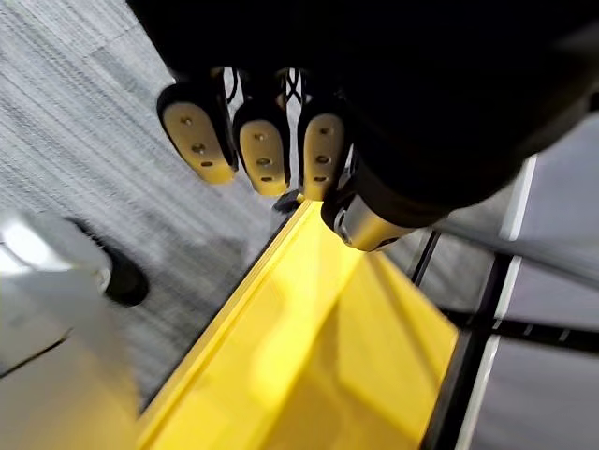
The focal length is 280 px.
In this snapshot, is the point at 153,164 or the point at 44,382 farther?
the point at 153,164

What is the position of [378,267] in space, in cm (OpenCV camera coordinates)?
(13.6, 7.0, 54.9)

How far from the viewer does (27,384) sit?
159mm

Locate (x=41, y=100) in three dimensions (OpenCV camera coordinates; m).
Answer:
(-0.445, -0.216, 0.465)

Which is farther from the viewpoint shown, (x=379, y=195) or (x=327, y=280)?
(x=327, y=280)

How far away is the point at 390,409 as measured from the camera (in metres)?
0.506

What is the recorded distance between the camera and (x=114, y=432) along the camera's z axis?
18.9 cm

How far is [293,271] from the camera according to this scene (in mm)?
455

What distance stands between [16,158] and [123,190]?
0.150 meters

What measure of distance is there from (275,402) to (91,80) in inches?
24.68

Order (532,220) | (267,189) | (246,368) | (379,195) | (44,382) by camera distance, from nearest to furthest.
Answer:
1. (379,195)
2. (267,189)
3. (44,382)
4. (246,368)
5. (532,220)

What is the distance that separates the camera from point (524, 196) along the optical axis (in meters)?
1.205

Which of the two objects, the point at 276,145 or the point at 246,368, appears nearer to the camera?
the point at 276,145

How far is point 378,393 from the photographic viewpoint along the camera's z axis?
1.635 ft

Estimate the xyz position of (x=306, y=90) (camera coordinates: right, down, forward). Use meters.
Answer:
(-0.001, -0.042, 0.085)

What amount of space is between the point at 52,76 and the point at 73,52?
58 millimetres

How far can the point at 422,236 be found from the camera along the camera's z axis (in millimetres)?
915

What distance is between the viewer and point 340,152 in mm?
93

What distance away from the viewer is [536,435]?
62.4 centimetres

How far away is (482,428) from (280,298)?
0.676 meters

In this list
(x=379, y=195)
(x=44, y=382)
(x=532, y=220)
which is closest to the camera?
(x=379, y=195)

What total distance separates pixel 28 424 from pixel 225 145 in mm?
183

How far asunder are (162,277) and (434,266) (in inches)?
32.54
